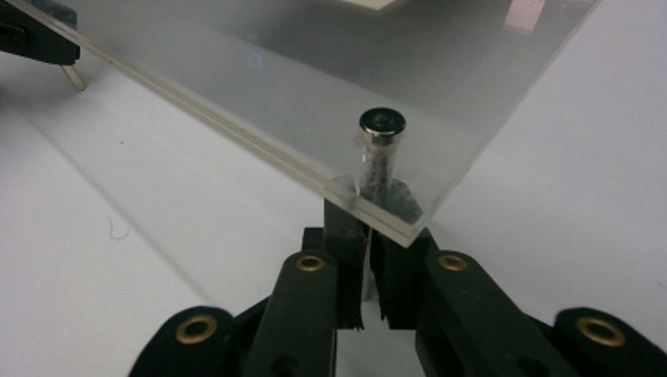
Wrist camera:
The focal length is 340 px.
distance from camera to the surface at (444, 225) (inches): 4.7
the surface at (161, 214) distance to camera (inches): 5.6
direct distance the surface at (84, 60)–the surface at (250, 109) (inches): 5.4
the surface at (250, 109) or the surface at (596, 129) nearer camera: surface at (596, 129)
viewer distance to the surface at (84, 60) (inches): 8.9
farther one between the surface at (40, 102) and the surface at (123, 241): surface at (40, 102)
